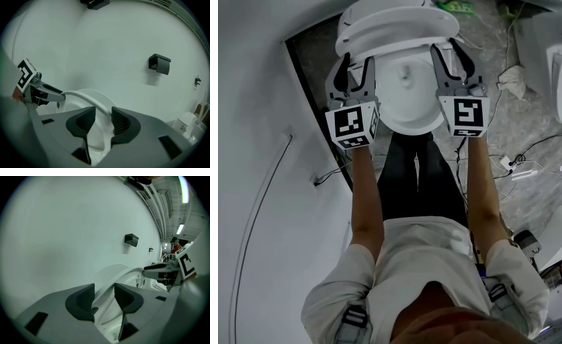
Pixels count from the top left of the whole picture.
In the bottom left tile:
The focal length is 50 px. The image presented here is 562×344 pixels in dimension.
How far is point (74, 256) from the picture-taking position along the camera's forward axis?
1.139ft

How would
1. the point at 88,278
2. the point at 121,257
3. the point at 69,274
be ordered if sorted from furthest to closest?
1. the point at 121,257
2. the point at 88,278
3. the point at 69,274

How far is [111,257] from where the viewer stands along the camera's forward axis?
51.2cm

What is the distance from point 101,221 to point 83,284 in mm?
611

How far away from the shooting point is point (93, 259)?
0.428m

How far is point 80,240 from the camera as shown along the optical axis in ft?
1.127

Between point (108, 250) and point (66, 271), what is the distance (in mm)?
415

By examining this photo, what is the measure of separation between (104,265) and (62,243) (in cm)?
40.7

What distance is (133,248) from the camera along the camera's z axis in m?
0.688

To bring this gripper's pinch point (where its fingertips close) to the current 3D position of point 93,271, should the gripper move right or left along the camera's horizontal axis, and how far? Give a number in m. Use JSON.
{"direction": "left", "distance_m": 0.110}

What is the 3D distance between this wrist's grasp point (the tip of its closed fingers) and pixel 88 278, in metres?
0.393

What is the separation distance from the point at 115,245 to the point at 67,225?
1.524ft

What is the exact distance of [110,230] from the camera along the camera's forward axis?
0.441m

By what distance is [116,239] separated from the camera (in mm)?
498

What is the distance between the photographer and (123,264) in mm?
634

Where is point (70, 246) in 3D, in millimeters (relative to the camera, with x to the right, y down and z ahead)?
(-254, -94, 320)

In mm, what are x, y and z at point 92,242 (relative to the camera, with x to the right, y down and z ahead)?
(-101, -142, 391)

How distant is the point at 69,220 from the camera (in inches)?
10.40

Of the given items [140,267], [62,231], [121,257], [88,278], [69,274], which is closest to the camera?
[62,231]

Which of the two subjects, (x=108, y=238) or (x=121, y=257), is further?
(x=121, y=257)

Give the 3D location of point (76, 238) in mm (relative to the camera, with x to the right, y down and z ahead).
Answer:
(-212, -161, 326)

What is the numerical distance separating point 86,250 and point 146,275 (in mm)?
405

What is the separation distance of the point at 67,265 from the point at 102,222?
1.550ft

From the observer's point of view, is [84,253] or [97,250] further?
[97,250]

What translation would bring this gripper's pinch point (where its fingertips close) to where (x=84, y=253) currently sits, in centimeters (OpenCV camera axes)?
(-16.7, -10.4, 27.2)

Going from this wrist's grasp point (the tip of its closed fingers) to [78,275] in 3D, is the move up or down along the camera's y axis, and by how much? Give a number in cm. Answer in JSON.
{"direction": "down", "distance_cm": 8.7}

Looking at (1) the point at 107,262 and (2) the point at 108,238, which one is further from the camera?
(1) the point at 107,262
